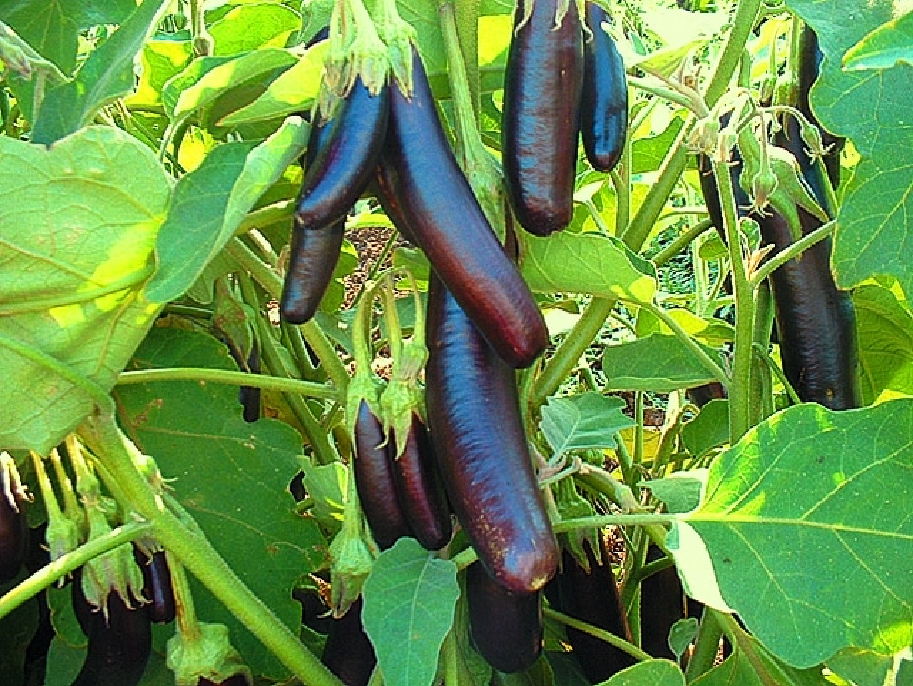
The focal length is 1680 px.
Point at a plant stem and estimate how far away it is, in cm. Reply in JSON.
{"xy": [231, 381], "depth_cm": 96.6}
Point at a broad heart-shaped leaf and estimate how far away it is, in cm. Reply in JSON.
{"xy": [226, 479], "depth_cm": 105.9}
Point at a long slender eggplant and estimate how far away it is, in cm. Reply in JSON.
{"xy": [455, 227], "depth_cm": 80.2}
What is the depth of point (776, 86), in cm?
108.2
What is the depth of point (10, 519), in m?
0.912
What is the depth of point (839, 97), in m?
0.911
